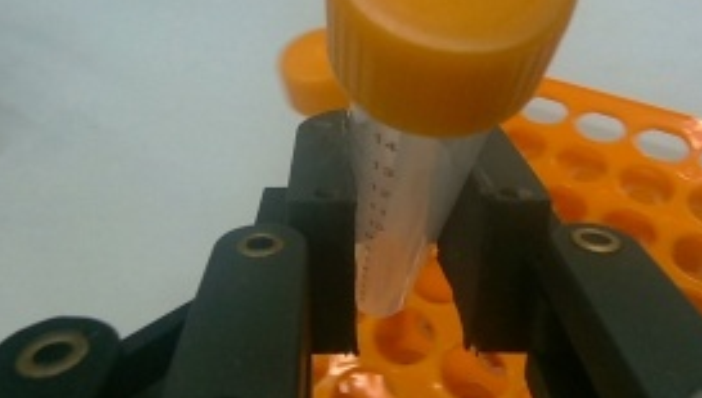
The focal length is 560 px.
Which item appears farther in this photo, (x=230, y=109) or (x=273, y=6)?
(x=273, y=6)

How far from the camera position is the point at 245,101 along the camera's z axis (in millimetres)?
324

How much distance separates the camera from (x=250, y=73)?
0.34m

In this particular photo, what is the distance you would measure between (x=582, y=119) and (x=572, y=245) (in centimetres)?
16.8

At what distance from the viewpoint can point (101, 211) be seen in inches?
11.07

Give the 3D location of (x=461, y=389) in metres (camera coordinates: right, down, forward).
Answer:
(0.031, 0.053, 0.158)

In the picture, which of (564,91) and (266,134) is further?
(266,134)

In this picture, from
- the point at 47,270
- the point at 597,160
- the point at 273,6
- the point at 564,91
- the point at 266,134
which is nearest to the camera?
the point at 597,160

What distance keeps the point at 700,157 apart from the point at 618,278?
169mm

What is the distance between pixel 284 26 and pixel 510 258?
324 mm

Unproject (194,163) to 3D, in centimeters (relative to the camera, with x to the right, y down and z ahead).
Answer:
(-8.3, -1.9, 29.6)

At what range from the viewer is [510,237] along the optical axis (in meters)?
0.08

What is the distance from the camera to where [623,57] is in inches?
12.21

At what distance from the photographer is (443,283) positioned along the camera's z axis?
0.588 feet

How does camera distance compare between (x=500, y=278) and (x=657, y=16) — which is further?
(x=657, y=16)

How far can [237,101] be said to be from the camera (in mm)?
325

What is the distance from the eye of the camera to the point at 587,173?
0.20 m

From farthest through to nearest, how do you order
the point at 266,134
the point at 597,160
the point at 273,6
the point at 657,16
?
the point at 273,6, the point at 657,16, the point at 266,134, the point at 597,160

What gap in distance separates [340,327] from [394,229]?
0.02m

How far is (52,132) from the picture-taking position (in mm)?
326

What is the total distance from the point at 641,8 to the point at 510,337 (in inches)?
12.98

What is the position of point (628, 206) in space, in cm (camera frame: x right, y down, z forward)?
(9.4, 0.2, 18.8)

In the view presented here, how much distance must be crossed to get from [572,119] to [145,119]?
9.16 inches
